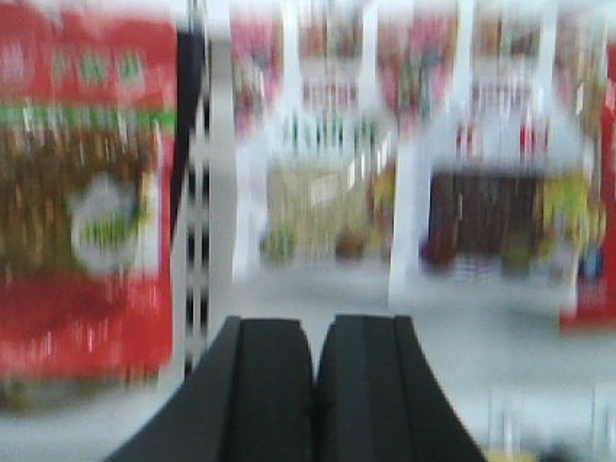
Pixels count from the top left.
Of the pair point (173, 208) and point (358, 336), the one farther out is point (173, 208).
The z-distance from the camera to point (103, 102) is 18.1 inches.
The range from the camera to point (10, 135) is 17.6 inches.
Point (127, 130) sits 18.2 inches from the camera.
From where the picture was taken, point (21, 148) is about 17.7 inches away.
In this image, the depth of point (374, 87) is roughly 20.0 inches.
